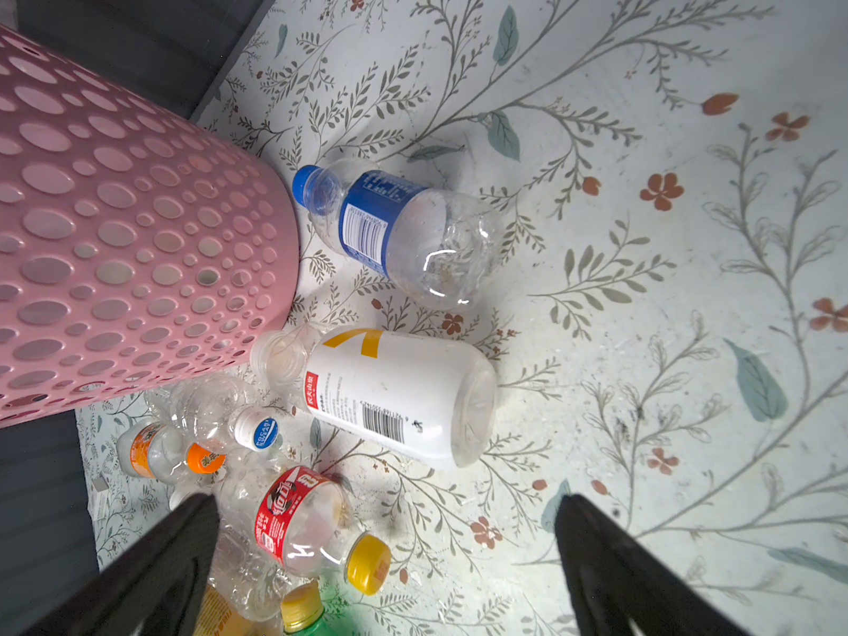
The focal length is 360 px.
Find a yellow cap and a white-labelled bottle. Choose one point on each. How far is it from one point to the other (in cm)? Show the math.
Yellow cap: at (369, 564), depth ≈ 22.7 cm
White-labelled bottle: at (407, 389), depth ≈ 17.9 cm
Offset across the image ≈ 11.6 cm
Depth offset = 22.7 − 17.9 = 4.8 cm
Straight-line distance = √(offset across the image² + depth offset²) = √(11.6² + 4.8²) = 12.6 cm
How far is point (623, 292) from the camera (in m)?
0.184
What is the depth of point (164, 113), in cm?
24.1
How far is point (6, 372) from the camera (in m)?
0.175
